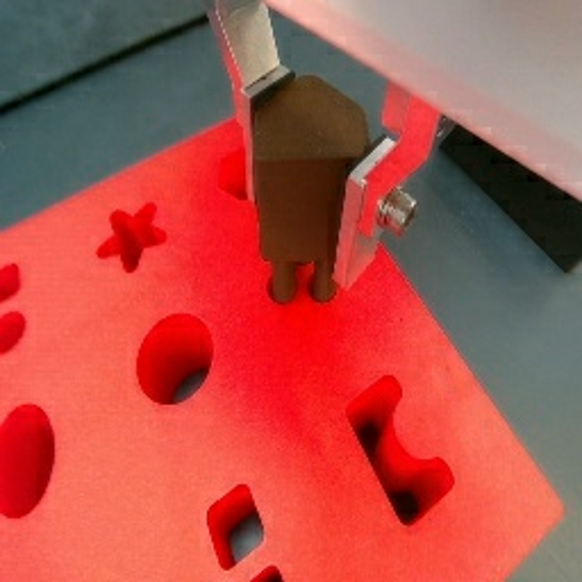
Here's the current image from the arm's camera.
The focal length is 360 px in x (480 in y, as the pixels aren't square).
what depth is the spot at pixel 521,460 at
Depth: 14cm.

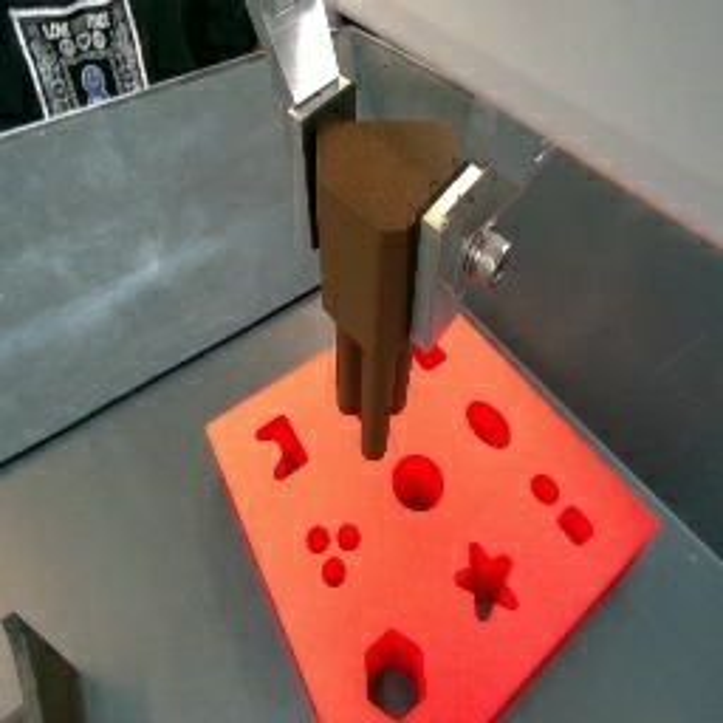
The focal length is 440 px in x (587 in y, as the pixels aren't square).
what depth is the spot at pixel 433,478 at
Depth: 32cm.

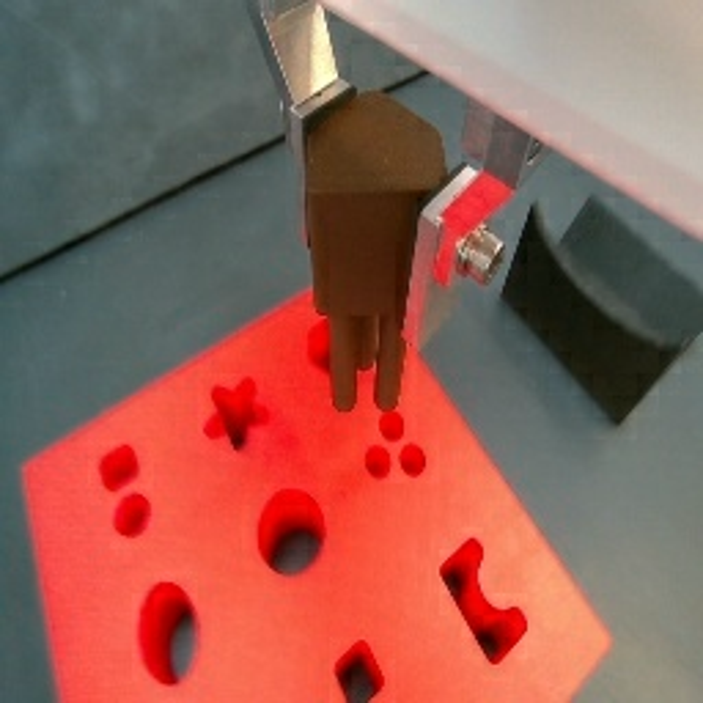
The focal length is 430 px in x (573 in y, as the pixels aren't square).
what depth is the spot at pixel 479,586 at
Depth: 22cm.

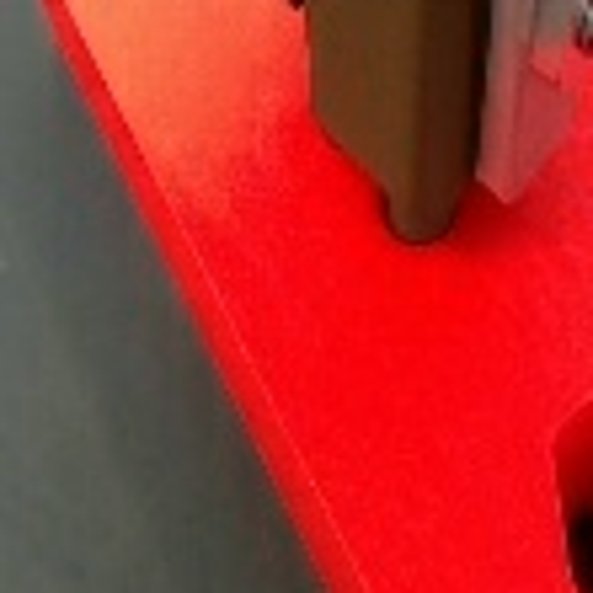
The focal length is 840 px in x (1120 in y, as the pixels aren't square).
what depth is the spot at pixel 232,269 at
Depth: 15cm.

